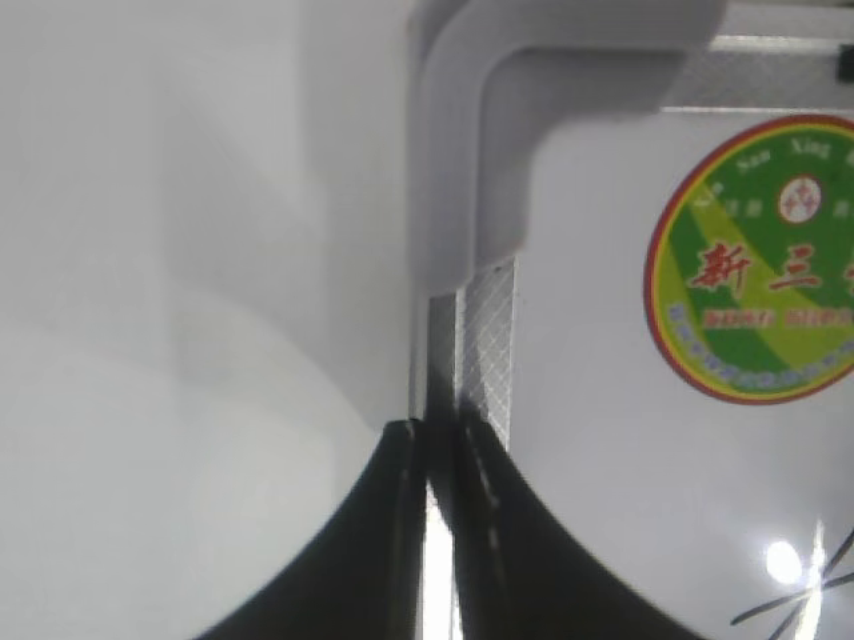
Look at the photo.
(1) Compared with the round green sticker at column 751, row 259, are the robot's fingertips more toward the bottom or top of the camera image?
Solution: The robot's fingertips are closer to the bottom edge than the round green sticker at column 751, row 259.
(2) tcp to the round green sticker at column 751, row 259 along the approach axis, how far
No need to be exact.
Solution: The round green sticker at column 751, row 259: 2 cm.
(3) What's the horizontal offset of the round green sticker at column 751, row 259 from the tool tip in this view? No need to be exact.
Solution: Probably 6 cm to the right.
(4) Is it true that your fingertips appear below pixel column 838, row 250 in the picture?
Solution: Yes.
